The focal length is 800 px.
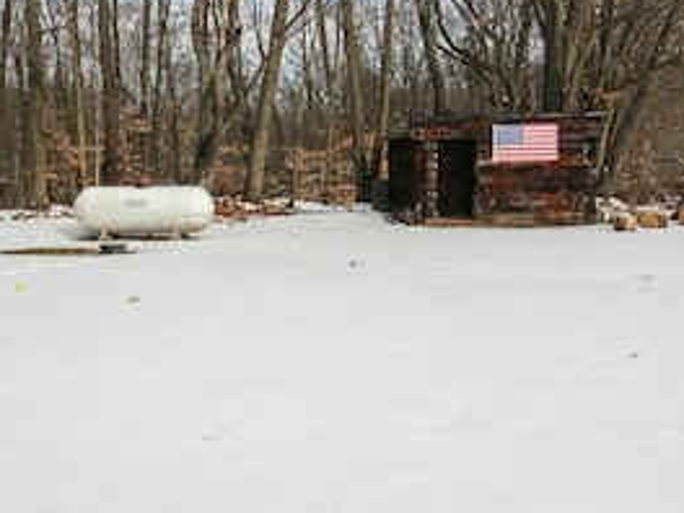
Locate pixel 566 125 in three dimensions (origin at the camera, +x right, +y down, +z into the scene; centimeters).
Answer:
(278, -170, 1055)

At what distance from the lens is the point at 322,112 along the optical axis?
26781mm

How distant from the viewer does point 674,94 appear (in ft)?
60.4

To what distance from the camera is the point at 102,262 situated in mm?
7833

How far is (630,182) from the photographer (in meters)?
16.4

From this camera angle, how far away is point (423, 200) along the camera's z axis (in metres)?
11.0

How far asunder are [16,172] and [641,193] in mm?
15627

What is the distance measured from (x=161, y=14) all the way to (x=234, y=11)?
6.20m

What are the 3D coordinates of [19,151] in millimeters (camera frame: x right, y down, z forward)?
(-9362, -3025, 21953)

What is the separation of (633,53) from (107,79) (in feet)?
27.2

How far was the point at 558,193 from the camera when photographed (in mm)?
10752

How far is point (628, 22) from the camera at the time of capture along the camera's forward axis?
12.0m

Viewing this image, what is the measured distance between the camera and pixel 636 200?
1452 centimetres

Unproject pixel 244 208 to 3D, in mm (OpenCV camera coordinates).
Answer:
(-1617, -804, 12970)

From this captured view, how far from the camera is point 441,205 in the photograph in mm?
11640
